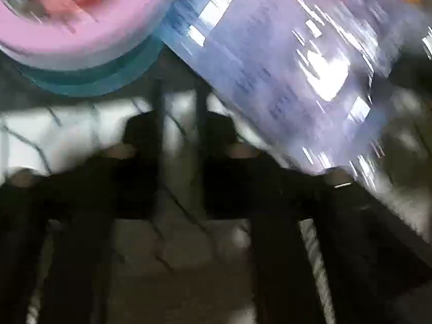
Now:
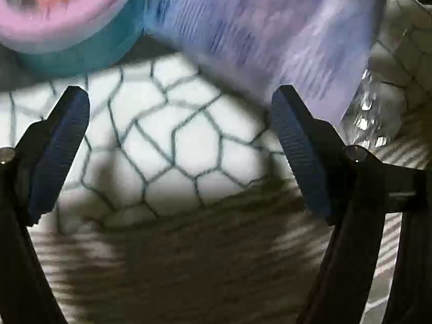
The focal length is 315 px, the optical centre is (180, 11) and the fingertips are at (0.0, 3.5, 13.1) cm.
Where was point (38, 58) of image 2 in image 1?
[39, 74]
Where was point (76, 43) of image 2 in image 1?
[91, 66]
